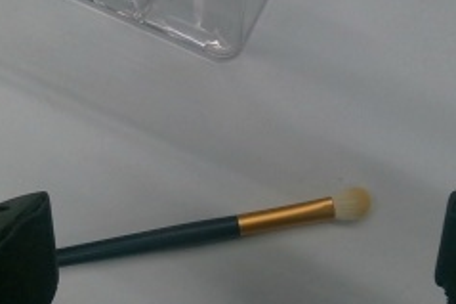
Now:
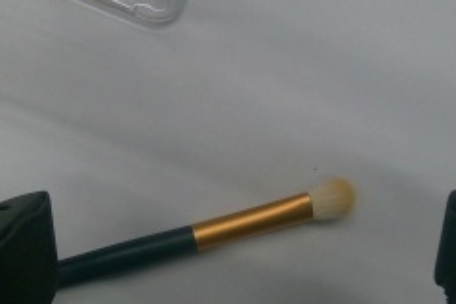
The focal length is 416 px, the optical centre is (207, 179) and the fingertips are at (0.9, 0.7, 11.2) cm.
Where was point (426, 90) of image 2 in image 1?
[441, 115]
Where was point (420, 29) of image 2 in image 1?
[441, 66]
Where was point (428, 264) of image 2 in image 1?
[429, 265]
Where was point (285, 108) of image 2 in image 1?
[318, 127]
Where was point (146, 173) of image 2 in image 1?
[195, 173]
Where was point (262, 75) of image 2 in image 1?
[301, 100]
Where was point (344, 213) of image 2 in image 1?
[361, 215]
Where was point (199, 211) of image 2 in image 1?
[235, 205]
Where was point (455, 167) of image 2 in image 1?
out of view
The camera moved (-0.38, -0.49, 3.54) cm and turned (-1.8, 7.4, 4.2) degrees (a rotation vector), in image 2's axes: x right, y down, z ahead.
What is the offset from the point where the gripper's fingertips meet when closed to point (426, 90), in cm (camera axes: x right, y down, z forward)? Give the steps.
In image 1: (441, 115)
Lens distortion: small
Without the rotation = (441, 115) rotated by (1.8, -7.4, -4.2) degrees = (371, 92)
Disparity in x = 371 − 426 = -55 px
Pixels from centre = 371 − 207 = 164 px
Depth = (focal length × move right − pixels from centre × move ahead) ÷ disparity = (416 × (-0.38) − 164 × 3.54) ÷ (-55) = (-158.08 − 580.56) ÷ (-55) = -738.64 ÷ (-55) = 13.4 cm
Right of the camera = (x − centre x) × depth ÷ focal length = (426 − 207) × 13.4 ÷ 416 = 7.1 cm
Down from the camera = (y − centre y) × depth ÷ focal length = (90 − 179) × 13.4 ÷ 416 = -2.9 cm
Offset = (right, down, depth) − fingertips = (7.1, -2.9, 13.4) − (0.9, 0.7, 11.2) = (6.2, -3.6, 2.2) cm
Between the fingers? no
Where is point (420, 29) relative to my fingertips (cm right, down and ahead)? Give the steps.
In image 1: (441, 66)
Lens distortion: small
Without the rotation = (441, 66) rotated by (1.8, -7.4, -4.2) degrees = (368, 45)
Disparity in x = 368 − 420 = -52 px
Pixels from centre = 368 − 207 = 161 px
Depth = (focal length × move right − pixels from centre × move ahead) ÷ disparity = (416 × (-0.38) − 161 × 3.54) ÷ (-52) = (-158.08 − 569.94) ÷ (-52) = -728.02 ÷ (-52) = 14.0 cm
Right of the camera = (x − centre x) × depth ÷ focal length = (420 − 207) × 14.0 ÷ 416 = 7.2 cm
Down from the camera = (y − centre y) × depth ÷ focal length = (29 − 179) × 14.0 ÷ 416 = -5.0 cm
Offset = (right, down, depth) − fingertips = (7.2, -5.0, 14.0) − (0.9, 0.7, 11.2) = (6.3, -5.7, 2.8) cm
Between the fingers? no
